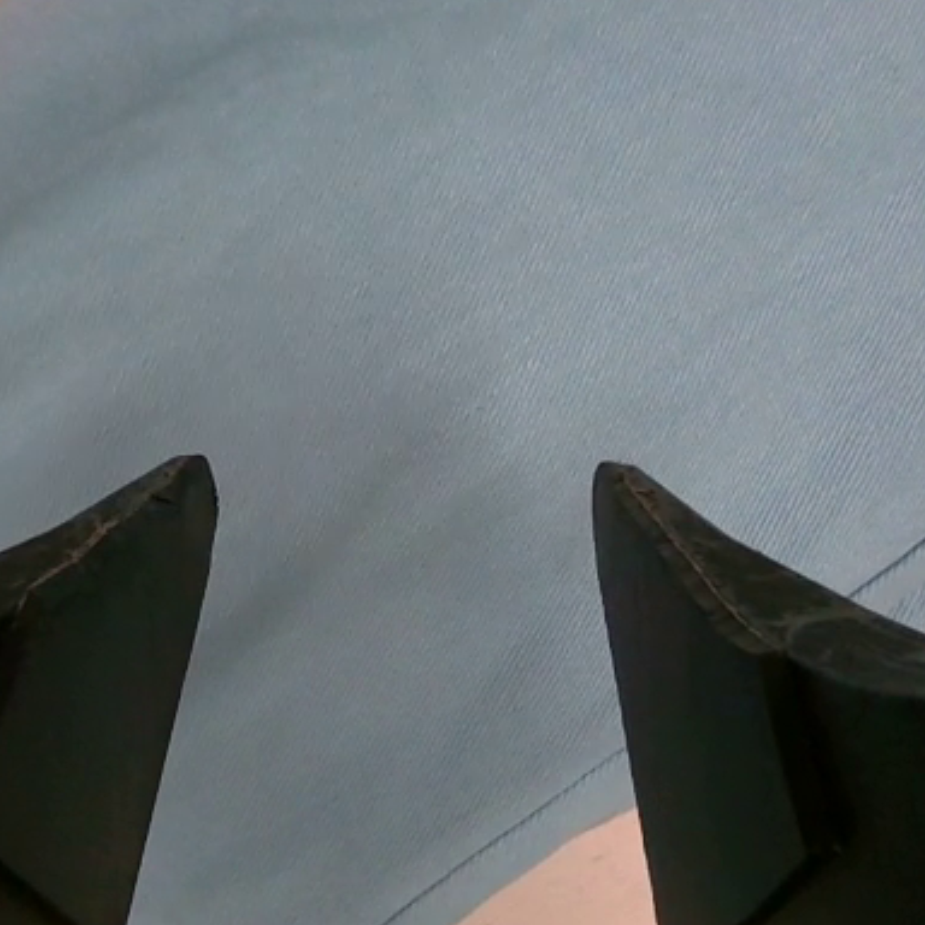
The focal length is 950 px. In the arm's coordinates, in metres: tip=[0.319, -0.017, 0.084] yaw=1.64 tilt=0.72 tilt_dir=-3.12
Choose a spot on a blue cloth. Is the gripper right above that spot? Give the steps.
Blue cloth: pixel (475, 152)
Going straight down, the gripper lands at: (400, 403)
Error right in the image: about 0.016 m
Error up in the image: about 0.055 m
Image right, in the arm's axes = (cos(yaw), sin(yaw)) = (cos(1.64), sin(1.64)) = (-0.069, 0.998)
Image up, in the arm's axes = (-sin(yaw), cos(yaw)) = (-0.998, -0.069)
Move = error right * image right + error up * image up = 0.016 * (-0.069, 0.998) + 0.055 * (-0.998, -0.069) = (-0.056, 0.012) m
New position = tip + move = (0.319, -0.017) + (-0.056, 0.012) = (0.263, -0.005) m
Distance to move = sqrt((-0.056)^2 + 0.012^2) = 0.057 m
Lined up (within 0.02 m)? 0.057 >= 0.02, so no
